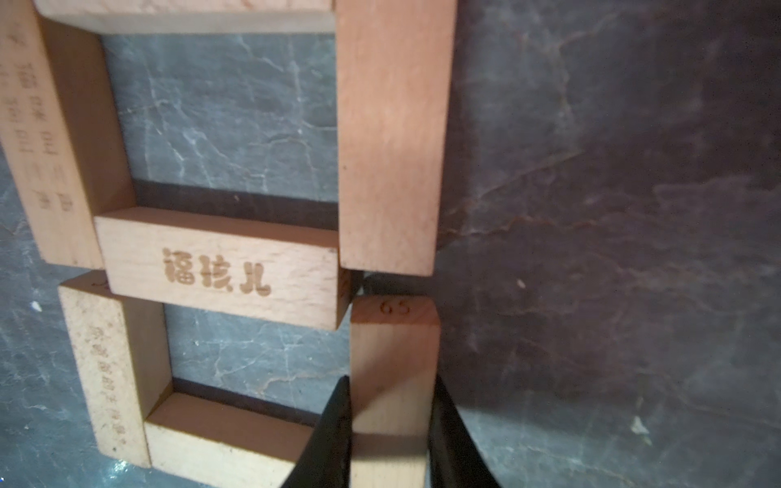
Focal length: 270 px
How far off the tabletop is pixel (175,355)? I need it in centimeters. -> 0.0
